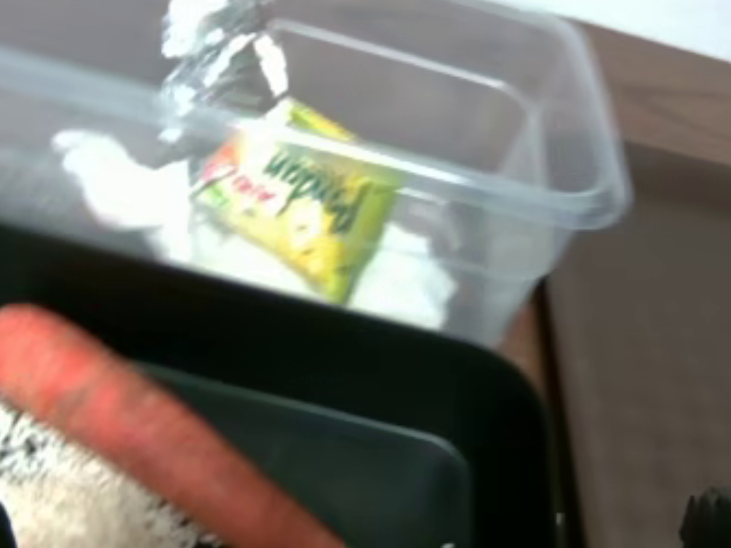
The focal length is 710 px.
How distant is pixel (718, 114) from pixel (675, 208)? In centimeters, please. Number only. 15.4
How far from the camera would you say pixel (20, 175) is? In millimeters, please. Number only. 206
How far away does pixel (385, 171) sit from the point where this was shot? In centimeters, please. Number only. 19.0
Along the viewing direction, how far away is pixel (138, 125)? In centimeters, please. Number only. 19.0
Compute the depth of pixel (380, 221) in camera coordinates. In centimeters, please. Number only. 20.9
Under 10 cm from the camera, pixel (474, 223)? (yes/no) no
